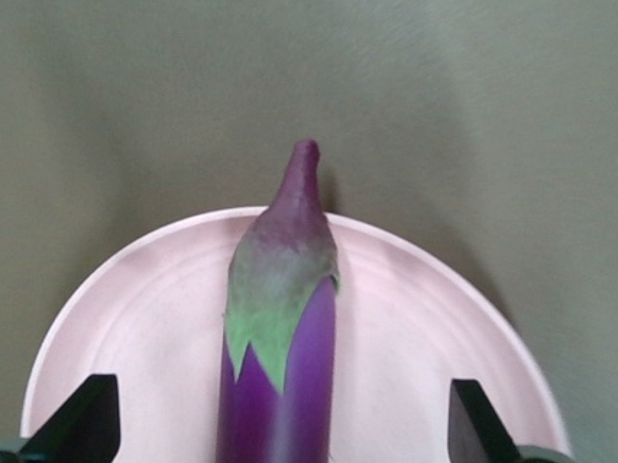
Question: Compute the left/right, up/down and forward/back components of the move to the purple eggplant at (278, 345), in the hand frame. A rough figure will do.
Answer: It needs 0.00 metres to the left, 0.02 metres up and 0.01 metres back.

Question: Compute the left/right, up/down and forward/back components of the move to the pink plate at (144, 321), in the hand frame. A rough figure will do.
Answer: It needs 0.06 metres to the left, 0.01 metres up and 0.05 metres forward.

